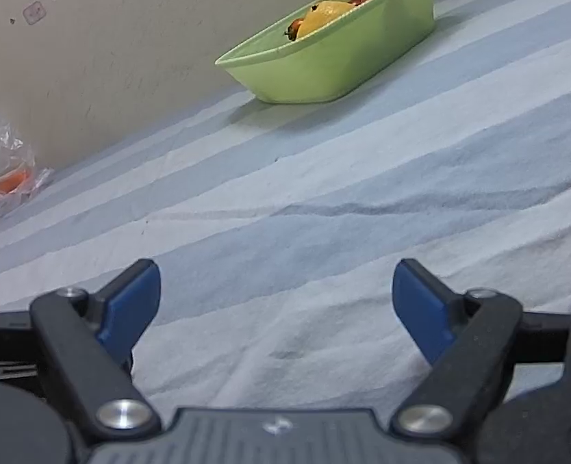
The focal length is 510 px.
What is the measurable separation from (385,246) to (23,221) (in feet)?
1.496

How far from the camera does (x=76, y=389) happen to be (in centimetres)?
6.6

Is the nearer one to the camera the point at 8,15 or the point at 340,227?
the point at 340,227

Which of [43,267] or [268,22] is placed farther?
[268,22]

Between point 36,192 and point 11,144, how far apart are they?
0.084m

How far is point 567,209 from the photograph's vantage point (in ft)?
0.547

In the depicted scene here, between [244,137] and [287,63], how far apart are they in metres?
0.072

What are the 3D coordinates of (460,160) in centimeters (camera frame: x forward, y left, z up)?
(22.2, -8.0, 3.1)

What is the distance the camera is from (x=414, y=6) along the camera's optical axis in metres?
0.355

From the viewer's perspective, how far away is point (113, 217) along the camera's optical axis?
0.386m

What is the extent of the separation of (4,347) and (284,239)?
0.567ft

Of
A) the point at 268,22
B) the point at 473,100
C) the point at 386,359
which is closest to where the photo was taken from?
the point at 386,359

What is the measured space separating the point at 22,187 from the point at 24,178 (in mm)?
27

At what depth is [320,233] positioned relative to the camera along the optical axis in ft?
0.776

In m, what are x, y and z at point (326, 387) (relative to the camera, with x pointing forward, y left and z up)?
(0.169, -0.014, -0.053)

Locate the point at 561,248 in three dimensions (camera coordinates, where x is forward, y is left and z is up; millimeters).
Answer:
(157, -94, -9)

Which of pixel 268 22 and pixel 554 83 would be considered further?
pixel 268 22

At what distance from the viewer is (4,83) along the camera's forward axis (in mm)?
619

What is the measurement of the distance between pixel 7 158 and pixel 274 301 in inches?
22.55

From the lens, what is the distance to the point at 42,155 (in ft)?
2.228

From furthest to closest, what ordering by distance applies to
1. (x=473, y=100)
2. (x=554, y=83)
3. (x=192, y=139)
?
1. (x=192, y=139)
2. (x=473, y=100)
3. (x=554, y=83)

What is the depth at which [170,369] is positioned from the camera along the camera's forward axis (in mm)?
213

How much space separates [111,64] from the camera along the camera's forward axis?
1.965ft
